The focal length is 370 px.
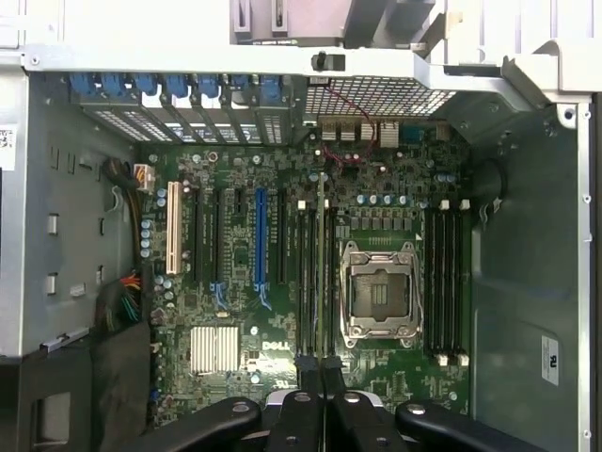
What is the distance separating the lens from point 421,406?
94 mm

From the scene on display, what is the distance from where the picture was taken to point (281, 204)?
0.351 meters

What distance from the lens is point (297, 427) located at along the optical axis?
0.274ft

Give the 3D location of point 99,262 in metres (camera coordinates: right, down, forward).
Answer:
(-0.161, 0.025, 0.294)

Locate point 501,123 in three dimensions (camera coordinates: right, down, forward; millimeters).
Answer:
(145, -76, 263)

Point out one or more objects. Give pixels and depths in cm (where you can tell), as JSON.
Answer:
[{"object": "CPU socket", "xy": [378, 292], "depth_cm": 35.8}, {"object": "ram", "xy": [321, 272]}]

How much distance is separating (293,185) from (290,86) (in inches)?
4.94

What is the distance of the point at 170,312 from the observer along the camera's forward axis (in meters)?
0.354

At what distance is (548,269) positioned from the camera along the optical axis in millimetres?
244

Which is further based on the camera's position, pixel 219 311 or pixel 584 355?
pixel 219 311

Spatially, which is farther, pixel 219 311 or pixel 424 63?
pixel 219 311

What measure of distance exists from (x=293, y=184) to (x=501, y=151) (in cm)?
18.4

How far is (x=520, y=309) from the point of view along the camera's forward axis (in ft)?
0.913

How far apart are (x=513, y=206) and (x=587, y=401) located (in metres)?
0.144

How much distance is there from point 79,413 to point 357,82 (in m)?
0.284

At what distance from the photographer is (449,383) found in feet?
1.184

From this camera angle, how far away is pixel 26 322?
8.38 inches

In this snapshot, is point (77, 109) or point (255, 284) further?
point (255, 284)
